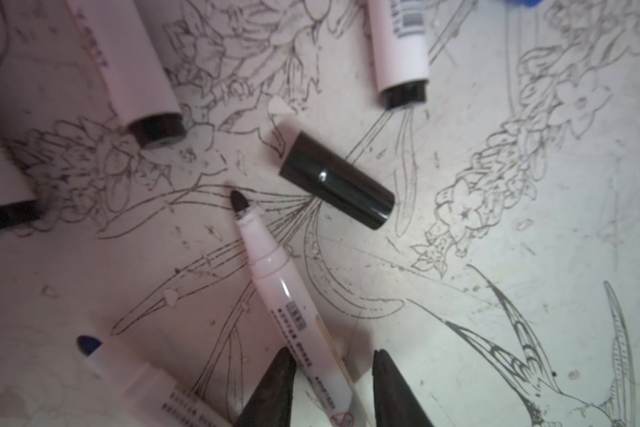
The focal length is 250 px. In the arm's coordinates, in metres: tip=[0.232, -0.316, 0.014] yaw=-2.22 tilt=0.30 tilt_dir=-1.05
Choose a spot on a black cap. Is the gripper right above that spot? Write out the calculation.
Black cap: pixel (313, 167)
Spot straight below the gripper: (335, 363)
Offset right in the picture ≈ -0.007 m
Offset up in the picture ≈ 0.067 m
Picture right, in the arm's axes = (cos(yaw), sin(yaw)) = (cos(-2.22), sin(-2.22)) = (-0.605, -0.797)
Picture up, in the arm's axes = (-sin(yaw), cos(yaw)) = (0.797, -0.605)
Move = offset right · picture right + offset up · picture up = -0.007 · (-0.605, -0.797) + 0.067 · (0.797, -0.605) = (0.058, -0.035) m
Target = tip + move = (0.232, -0.316) + (0.058, -0.035) = (0.290, -0.351) m
Distance to move = √(0.058² + (-0.035)²) = 0.068 m
Lined up (within 0.02 m)? 0.068 ≥ 0.02, so no
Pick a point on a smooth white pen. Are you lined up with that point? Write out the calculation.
Smooth white pen: pixel (278, 282)
Spot straight below the gripper: (335, 363)
Offset right in the picture ≈ -0.019 m
Offset up in the picture ≈ 0.035 m
Picture right, in the arm's axes = (cos(yaw), sin(yaw)) = (cos(-2.22), sin(-2.22)) = (-0.605, -0.797)
Picture up, in the arm's axes = (-sin(yaw), cos(yaw)) = (0.797, -0.605)
Move = offset right · picture right + offset up · picture up = -0.019 · (-0.605, -0.797) + 0.035 · (0.797, -0.605) = (0.039, -0.006) m
Target = tip + move = (0.232, -0.316) + (0.039, -0.006) = (0.271, -0.322) m
Distance to move = √(0.039² + (-0.006)²) = 0.039 m
Lined up (within 0.02 m)? 0.039 ≥ 0.02, so no
